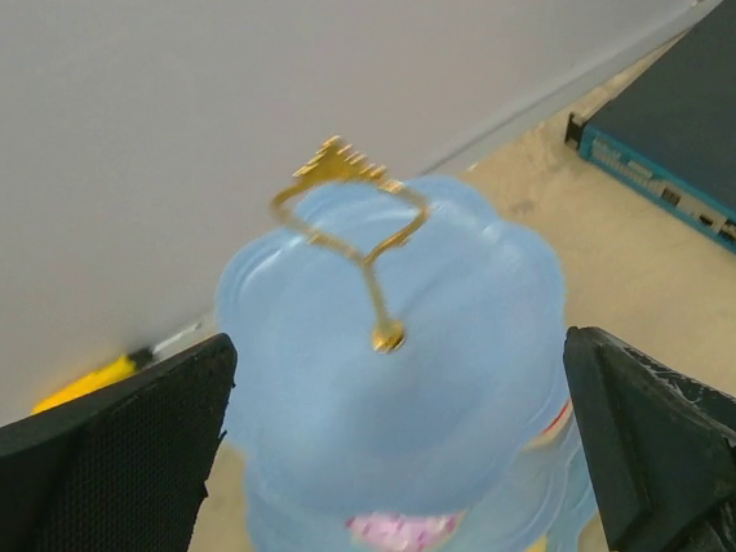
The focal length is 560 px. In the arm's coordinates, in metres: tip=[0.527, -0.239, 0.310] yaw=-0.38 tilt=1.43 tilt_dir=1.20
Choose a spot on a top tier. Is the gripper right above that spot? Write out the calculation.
Top tier: pixel (373, 430)
Spot straight below the gripper: (430, 430)
Offset right in the image ~ -0.023 m
Offset up in the image ~ 0.001 m
Image right, in the arm's axes = (cos(yaw), sin(yaw)) = (cos(-0.38), sin(-0.38)) = (0.929, -0.371)
Image up, in the arm's axes = (-sin(yaw), cos(yaw)) = (0.371, 0.929)
Move = offset right * image right + offset up * image up = -0.023 * (0.929, -0.371) + 0.001 * (0.371, 0.929) = (-0.021, 0.009) m
New position = tip + move = (0.527, -0.239) + (-0.021, 0.009) = (0.506, -0.230) m
Length of the move = sqrt((-0.021)**2 + 0.009**2) = 0.023 m
Lined up (within 0.02 m)? 0.023 >= 0.02, so no
